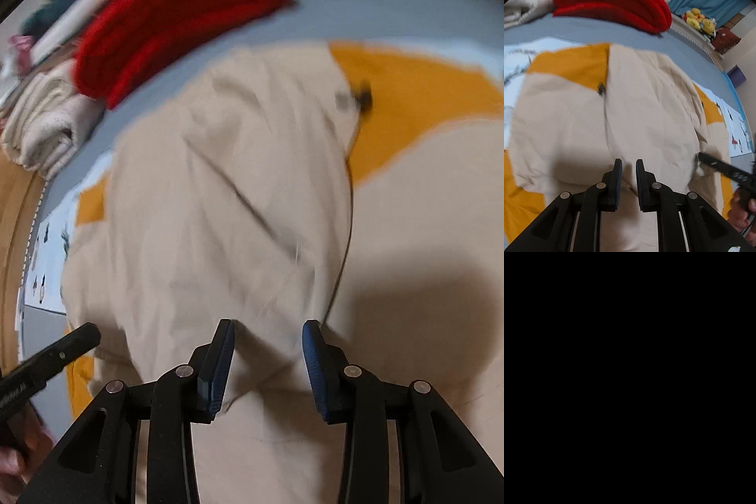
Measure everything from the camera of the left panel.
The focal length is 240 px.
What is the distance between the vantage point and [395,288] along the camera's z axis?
0.364 ft

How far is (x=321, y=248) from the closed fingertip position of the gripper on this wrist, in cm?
5.3

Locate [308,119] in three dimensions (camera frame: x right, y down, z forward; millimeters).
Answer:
(40, -98, 154)

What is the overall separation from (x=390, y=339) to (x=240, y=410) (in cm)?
10.2

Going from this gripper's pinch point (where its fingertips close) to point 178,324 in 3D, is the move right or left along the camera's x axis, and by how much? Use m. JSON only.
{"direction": "left", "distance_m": 0.063}

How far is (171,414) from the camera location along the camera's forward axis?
2.21 inches

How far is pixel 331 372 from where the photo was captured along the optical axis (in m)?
0.07

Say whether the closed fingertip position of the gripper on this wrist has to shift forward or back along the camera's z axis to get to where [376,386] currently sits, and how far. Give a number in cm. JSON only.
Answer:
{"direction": "back", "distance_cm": 6.4}

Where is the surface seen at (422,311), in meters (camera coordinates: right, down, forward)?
(0.089, 0.031, 0.100)

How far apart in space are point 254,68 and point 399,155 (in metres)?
0.16

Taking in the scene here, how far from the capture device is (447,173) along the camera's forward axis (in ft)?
0.35

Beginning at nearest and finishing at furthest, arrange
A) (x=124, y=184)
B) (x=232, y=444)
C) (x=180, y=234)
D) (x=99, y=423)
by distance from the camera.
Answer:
(x=99, y=423) → (x=232, y=444) → (x=180, y=234) → (x=124, y=184)

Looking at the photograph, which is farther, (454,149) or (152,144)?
(152,144)

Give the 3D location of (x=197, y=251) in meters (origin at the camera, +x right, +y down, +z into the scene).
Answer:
(-0.037, -0.001, 0.162)

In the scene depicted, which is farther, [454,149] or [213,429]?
[213,429]

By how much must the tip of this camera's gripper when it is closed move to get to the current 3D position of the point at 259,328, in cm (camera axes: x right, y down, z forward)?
(-0.5, 0.1, 0.5)

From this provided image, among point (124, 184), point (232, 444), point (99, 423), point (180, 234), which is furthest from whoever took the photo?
point (124, 184)

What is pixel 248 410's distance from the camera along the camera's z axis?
0.13 meters

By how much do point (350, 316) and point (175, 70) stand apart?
1.837ft

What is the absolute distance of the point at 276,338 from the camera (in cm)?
12.7

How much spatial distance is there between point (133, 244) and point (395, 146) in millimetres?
234

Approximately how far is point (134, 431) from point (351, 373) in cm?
7.9

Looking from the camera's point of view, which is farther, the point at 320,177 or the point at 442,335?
the point at 320,177

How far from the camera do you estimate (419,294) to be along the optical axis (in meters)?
0.10

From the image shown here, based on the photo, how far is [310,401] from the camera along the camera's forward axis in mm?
114

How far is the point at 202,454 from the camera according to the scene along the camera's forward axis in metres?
0.13
